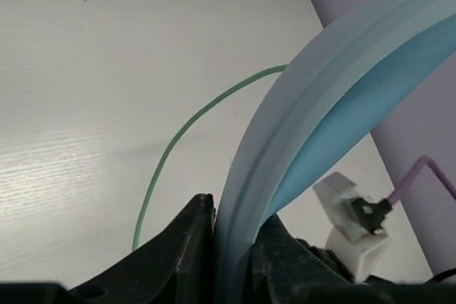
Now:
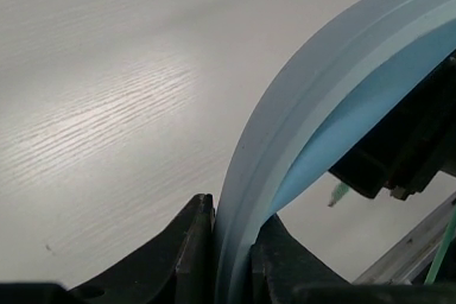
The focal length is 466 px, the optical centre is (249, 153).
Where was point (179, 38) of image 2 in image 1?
[140, 155]
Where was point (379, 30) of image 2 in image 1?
moved
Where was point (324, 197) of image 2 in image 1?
out of view
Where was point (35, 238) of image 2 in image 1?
out of view
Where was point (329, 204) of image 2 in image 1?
out of view
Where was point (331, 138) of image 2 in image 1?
moved
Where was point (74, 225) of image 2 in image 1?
out of view
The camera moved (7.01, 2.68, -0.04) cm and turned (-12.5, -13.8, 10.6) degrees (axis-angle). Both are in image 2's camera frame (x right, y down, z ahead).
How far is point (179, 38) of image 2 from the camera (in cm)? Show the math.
Same point in image 1: (140, 155)
Lens distortion: small
With the camera's turn undone = (140, 155) rotated by (12.5, 13.8, -10.6) degrees = (246, 63)
Disparity in x = 246 - 179 = 67 px
Pixels from centre = 246 - 249 = -3 px
Depth = (focal length * move right - pixels from centre * move ahead) / disparity = (466 * 7.01 - (-3) * (-0.04)) / 67 = (3266.66 - 0.12) / 67 = 3266.54 / 67 = 48.8 cm
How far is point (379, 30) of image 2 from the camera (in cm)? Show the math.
Same point in image 1: it moved, so can't triangulate
Depth by eye ≈ 10.7 cm
